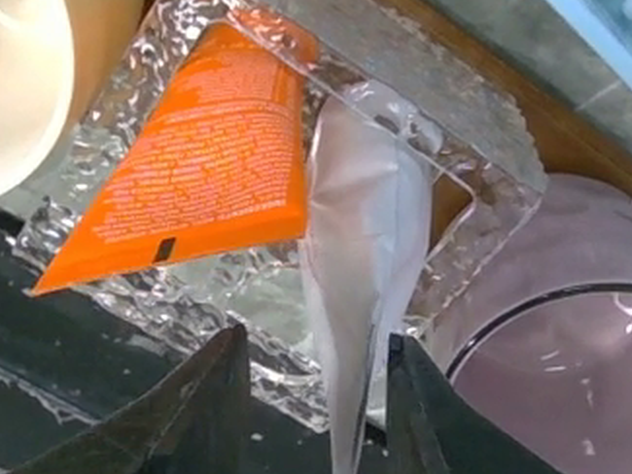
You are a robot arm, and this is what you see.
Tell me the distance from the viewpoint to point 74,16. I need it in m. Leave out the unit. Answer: 0.174
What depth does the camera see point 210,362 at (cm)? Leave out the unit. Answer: 12.4
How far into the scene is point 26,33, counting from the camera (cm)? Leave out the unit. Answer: 26.5
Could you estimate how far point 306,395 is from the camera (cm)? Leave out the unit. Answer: 24.4
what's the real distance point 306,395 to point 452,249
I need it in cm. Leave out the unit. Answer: 6.5
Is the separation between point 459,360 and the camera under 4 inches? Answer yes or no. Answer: no
